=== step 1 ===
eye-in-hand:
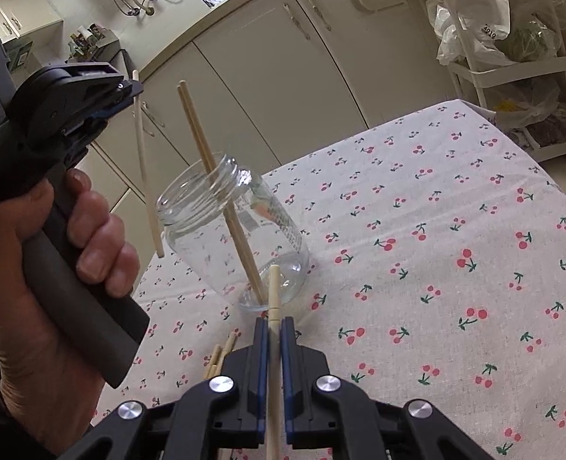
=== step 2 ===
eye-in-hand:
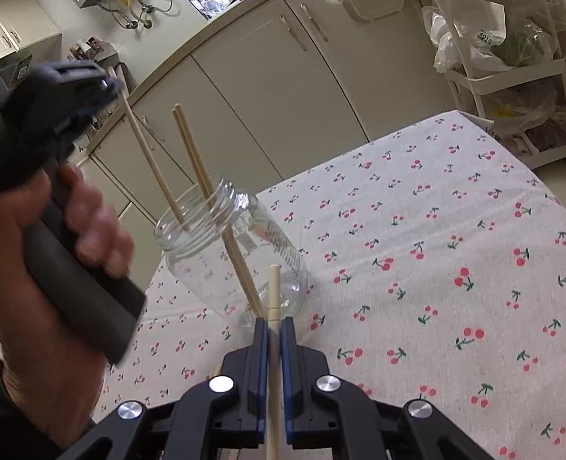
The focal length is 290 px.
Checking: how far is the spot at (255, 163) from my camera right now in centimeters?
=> roughly 114 cm
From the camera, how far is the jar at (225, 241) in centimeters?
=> roughly 18 cm
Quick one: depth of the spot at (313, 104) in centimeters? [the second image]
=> roughly 93 cm
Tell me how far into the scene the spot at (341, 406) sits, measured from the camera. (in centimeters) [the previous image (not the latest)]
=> roughly 7 cm
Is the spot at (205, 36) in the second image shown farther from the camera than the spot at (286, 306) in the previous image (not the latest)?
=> yes
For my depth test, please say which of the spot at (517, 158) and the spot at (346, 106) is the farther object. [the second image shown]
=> the spot at (346, 106)
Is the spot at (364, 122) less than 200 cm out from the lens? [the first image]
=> yes
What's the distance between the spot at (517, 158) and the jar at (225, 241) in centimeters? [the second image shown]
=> roughly 87 cm
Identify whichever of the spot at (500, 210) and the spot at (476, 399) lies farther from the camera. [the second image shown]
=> the spot at (500, 210)
